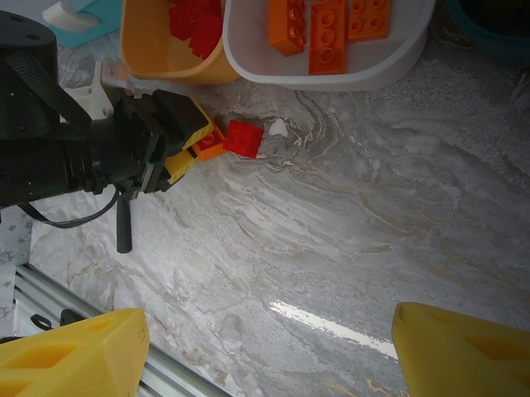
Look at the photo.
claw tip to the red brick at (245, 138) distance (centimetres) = 25
